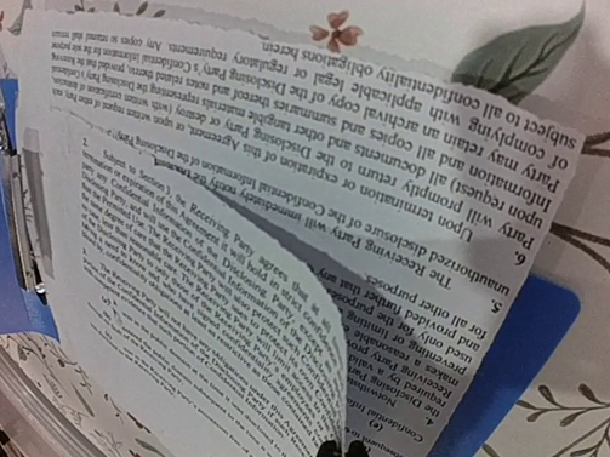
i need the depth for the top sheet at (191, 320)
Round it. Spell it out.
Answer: Fourteen centimetres
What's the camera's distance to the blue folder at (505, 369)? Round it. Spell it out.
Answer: Nine centimetres
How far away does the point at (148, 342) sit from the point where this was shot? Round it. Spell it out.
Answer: Sixteen centimetres
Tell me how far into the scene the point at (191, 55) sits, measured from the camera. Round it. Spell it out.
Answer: Ten centimetres
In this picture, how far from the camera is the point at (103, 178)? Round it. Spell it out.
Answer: Fourteen centimetres
